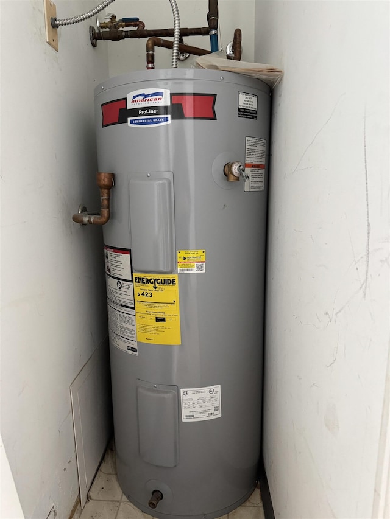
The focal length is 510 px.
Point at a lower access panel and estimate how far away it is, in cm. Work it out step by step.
Pixel: (158, 423)
Edge pixels: (153, 384), (162, 466)
Span in the image = sqrt((162 - 153)^2 + (466 - 384)^2) = 82 px
Actual span: about 25.0 cm
Distance from the camera = focal length * actual span / span in the image = 510 * 25.0 / 82 = 155.5 cm
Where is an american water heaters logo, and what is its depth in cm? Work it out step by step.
Pixel: (158, 107)
Edge pixels: (102, 111), (214, 104)
Span in the image = sqrt((214 - 102)^2 + (111 - 104)^2) = 112 px
Actual span: about 29.9 cm
Distance from the camera = focal length * actual span / span in the image = 510 * 29.9 / 112 = 136.2 cm
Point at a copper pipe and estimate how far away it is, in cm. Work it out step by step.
Pixel: (148, 33)
Edge pixels: (94, 35), (208, 30)
Span in the image = sqrt((208 - 94)^2 + (35 - 30)^2) = 114 px
Actual span: about 38.3 cm
Distance from the camera = focal length * actual span / span in the image = 510 * 38.3 / 114 = 171.3 cm
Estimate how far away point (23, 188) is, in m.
1.29
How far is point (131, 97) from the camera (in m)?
1.36
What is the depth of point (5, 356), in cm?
121.7
